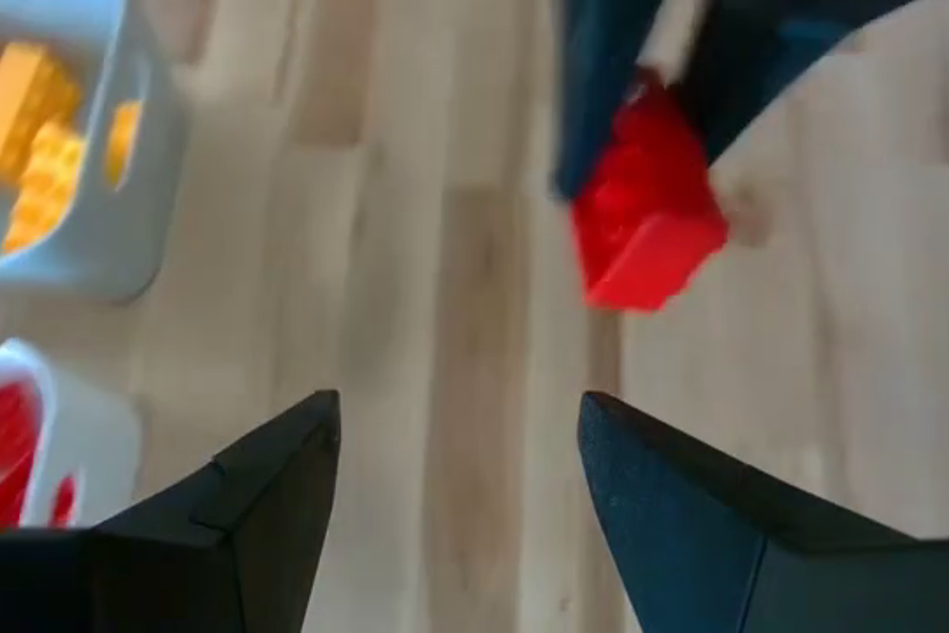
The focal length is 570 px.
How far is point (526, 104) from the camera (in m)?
0.294
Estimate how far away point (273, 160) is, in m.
0.289
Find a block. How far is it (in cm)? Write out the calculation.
Pixel: (651, 218)
Edge pixels: (571, 204), (708, 183)
Span in the image = √((708 - 571)² + (204 - 183)²) = 139 px
Real span ≈ 3.3 cm
Depth = focal length × real span / span in the image = 570 × 3.3 / 139 = 13.5 cm
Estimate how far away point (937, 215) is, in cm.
27.3
